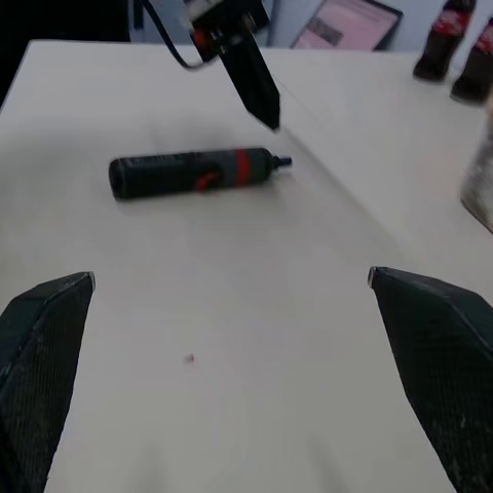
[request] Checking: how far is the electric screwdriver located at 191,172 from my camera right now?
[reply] roughly 0.351 m
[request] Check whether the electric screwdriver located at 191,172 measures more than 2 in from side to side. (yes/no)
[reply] no
